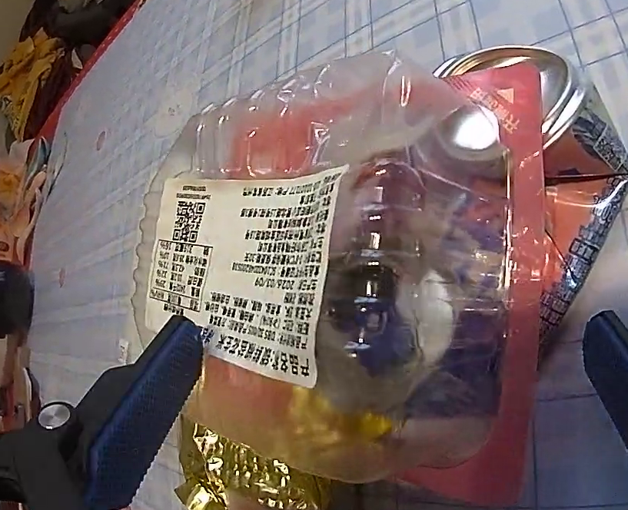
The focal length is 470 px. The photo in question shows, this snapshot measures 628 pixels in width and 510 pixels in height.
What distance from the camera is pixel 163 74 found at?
382 mm

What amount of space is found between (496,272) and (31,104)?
1119 mm

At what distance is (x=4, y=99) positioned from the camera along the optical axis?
103.5cm

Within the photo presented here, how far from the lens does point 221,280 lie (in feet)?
0.420

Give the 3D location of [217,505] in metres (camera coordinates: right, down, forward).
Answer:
(-0.048, 0.117, 0.195)

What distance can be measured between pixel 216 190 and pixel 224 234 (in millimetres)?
16

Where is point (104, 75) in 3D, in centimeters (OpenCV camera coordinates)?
(-28.5, -22.2, 55.1)

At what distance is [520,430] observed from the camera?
0.107 m

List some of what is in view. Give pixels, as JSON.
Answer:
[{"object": "clear plastic package", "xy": [346, 255]}]

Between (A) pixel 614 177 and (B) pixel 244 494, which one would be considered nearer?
(A) pixel 614 177

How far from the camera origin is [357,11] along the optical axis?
211 millimetres

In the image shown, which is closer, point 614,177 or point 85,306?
point 614,177

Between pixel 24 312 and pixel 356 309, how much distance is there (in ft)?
2.190

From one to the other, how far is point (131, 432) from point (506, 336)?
0.087 metres

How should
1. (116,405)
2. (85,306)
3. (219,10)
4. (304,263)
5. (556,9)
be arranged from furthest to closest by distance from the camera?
(85,306) → (219,10) → (556,9) → (304,263) → (116,405)

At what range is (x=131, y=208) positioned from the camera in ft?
1.194

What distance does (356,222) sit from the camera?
10.3 cm

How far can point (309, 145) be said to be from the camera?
12.0cm
